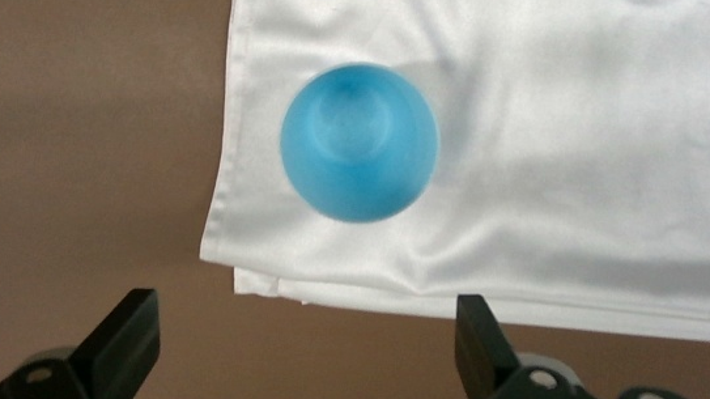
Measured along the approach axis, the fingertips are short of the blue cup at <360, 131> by 2.9 in.
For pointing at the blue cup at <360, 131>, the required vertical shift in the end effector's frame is up.
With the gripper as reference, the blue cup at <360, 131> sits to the right.
